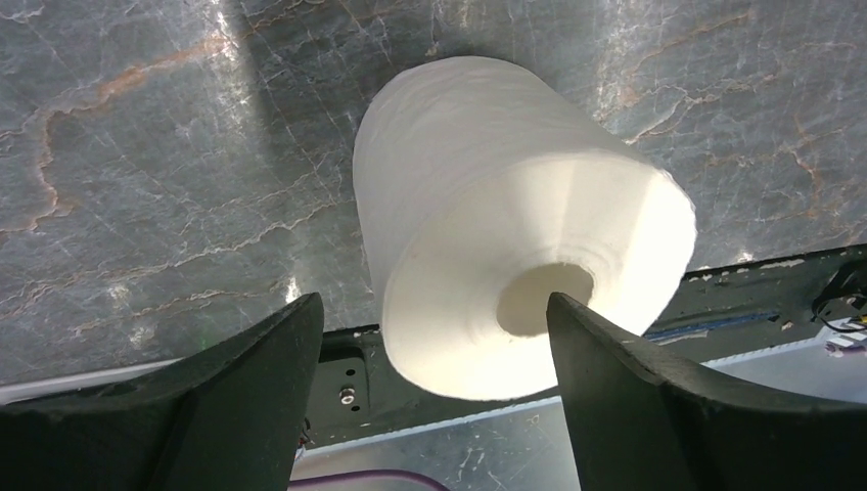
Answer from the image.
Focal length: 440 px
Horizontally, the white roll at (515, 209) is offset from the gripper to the right.
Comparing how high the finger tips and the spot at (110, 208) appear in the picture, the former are lower.
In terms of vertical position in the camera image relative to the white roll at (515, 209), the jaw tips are further down.
